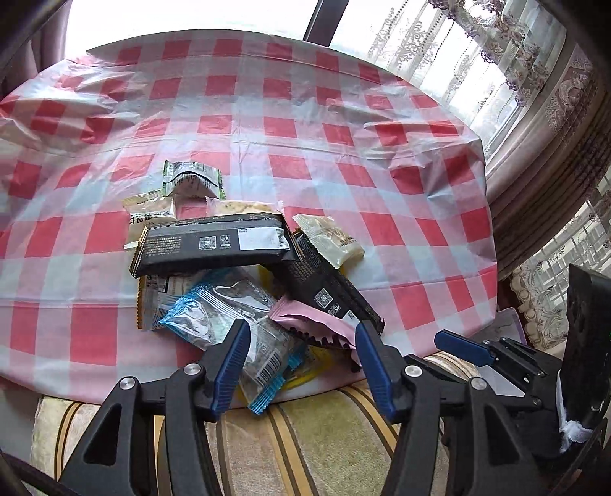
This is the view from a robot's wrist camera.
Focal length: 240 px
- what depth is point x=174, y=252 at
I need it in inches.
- About 6.1 in
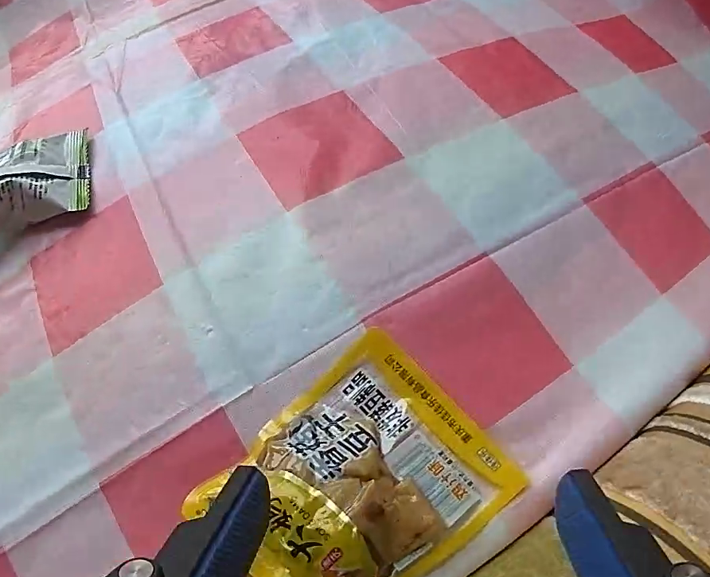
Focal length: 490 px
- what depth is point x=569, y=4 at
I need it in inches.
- About 11.0 in
